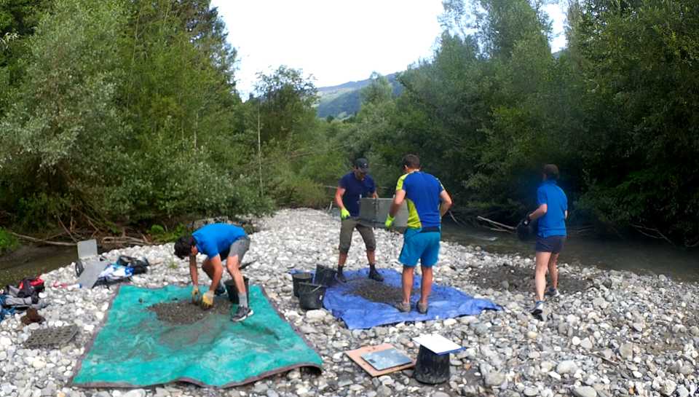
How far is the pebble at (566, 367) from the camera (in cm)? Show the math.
Edges: (555, 368), (577, 367)
Physical size ≈ 20.7 cm
Size in pixels = √((577 - 555)² + (368 - 367)²) = 22 px
Focal length ≈ 540 px
Distance = focal length × physical size / size in pixels = 540 × 20.7 / 22 = 508.1 cm
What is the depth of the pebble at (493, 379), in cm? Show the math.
Edges: (483, 378), (504, 378)
Physical size ≈ 19.2 cm
Size in pixels = 504 - 483 = 21 px
Distance = focal length × physical size / size in pixels = 540 × 19.2 / 21 = 493.7 cm
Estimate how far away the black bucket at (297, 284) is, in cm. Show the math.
Edges: (298, 271), (298, 297)
Physical size ≈ 33.4 cm
Size in pixels = 297 - 271 = 26 px
Distance = focal length × physical size / size in pixels = 540 × 33.4 / 26 = 693.7 cm
